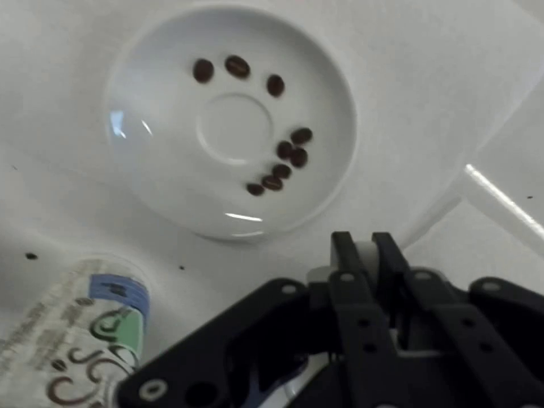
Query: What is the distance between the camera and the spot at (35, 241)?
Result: About 261 millimetres
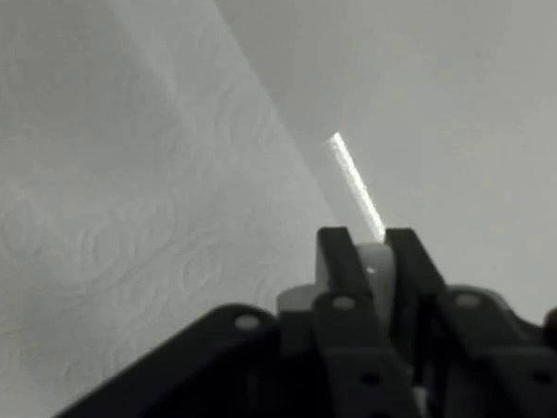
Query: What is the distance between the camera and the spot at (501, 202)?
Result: About 274 millimetres
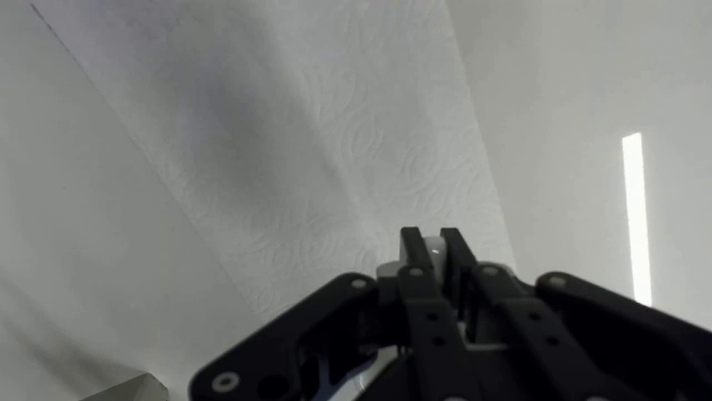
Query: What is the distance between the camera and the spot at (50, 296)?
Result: About 274 millimetres
